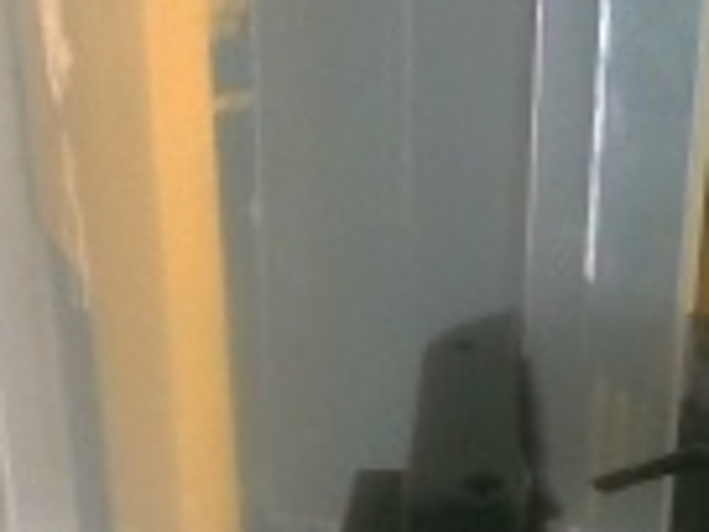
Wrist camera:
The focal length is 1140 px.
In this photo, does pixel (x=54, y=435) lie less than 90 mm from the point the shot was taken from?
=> no
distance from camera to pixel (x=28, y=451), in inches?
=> 7.1 in
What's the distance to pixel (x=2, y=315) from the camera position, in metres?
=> 0.173 m
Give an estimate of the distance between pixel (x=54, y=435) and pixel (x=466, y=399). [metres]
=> 0.106 m
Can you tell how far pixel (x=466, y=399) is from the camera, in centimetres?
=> 9.0 cm
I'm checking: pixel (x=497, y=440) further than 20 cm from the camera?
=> no
